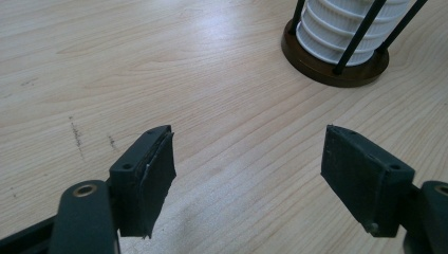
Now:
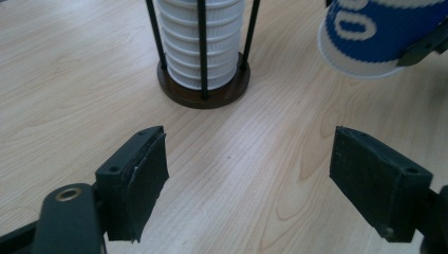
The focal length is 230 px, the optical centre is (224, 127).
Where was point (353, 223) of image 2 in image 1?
out of view
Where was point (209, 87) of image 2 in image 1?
[348, 62]
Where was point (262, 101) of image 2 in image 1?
[398, 92]
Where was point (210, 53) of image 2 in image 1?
[377, 18]
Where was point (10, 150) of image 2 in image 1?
[135, 79]
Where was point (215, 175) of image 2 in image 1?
hidden
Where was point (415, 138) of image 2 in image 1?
out of view
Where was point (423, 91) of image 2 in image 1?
out of view
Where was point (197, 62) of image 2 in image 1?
[349, 28]
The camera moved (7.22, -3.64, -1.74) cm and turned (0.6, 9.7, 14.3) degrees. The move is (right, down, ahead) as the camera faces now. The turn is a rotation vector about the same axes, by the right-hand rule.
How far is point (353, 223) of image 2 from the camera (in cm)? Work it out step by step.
Same point in image 1: out of view, so can't triangulate
Depth ≈ 18.9 cm
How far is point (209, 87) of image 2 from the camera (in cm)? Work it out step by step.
Same point in image 1: (348, 62)
Lens distortion: small
Without the rotation = (348, 62) rotated by (-0.6, -9.7, -14.3) degrees = (284, 47)
Disparity in x = 284 - 209 = 75 px
Pixels from centre = 284 - 224 = 60 px
Depth = (focal length × move right - pixels from centre × move ahead) / disparity = (230 × 7.22 - 60 × (-1.74)) / 75 = (1660.6 - (-104.4)) / 75 = 1765 / 75 = 23.5 cm
